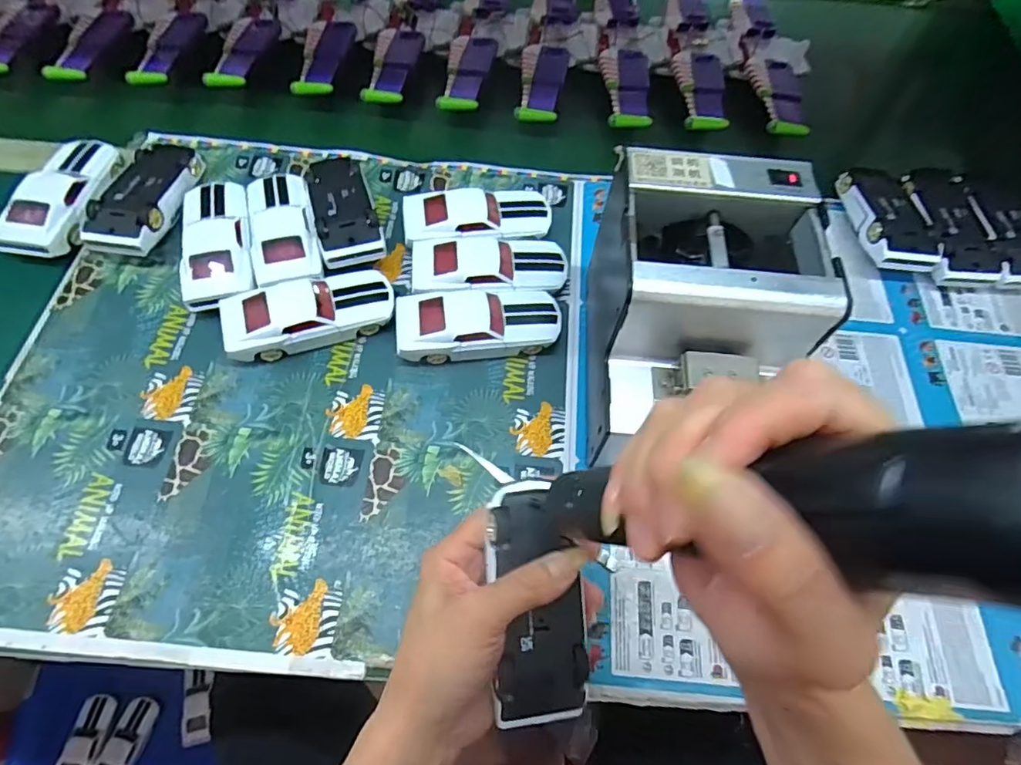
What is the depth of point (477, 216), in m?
0.466
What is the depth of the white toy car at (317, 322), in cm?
42.9
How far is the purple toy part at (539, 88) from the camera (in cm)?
57.1
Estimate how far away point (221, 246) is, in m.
0.439
